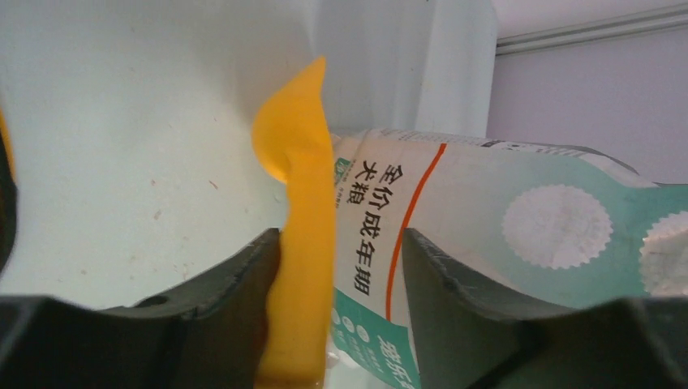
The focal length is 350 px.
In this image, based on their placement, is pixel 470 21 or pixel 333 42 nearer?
pixel 333 42

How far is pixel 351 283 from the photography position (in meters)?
0.23

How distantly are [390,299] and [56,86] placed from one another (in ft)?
0.63

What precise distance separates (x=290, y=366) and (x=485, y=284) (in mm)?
74

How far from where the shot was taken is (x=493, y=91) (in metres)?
0.77

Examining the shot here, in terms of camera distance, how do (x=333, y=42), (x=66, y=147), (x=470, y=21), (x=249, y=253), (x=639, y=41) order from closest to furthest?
(x=249, y=253)
(x=66, y=147)
(x=333, y=42)
(x=470, y=21)
(x=639, y=41)

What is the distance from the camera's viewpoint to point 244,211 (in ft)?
0.77

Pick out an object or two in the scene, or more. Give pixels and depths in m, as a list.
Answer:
- orange scoop [302, 203]: 0.156 m

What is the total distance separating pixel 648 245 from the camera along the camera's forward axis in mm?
134

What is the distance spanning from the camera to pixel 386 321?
0.665 ft

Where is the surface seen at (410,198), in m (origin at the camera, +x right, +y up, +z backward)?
(0.037, -0.002, -0.203)

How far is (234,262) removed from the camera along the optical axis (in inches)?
4.16

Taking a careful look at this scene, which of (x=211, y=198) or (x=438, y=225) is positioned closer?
(x=438, y=225)

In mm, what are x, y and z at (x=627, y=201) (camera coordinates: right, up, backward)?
(118, -3, -145)

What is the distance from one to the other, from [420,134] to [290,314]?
16.2cm

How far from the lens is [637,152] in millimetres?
603

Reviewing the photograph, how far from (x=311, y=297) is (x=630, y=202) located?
0.14 m

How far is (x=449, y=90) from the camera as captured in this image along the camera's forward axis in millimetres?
518
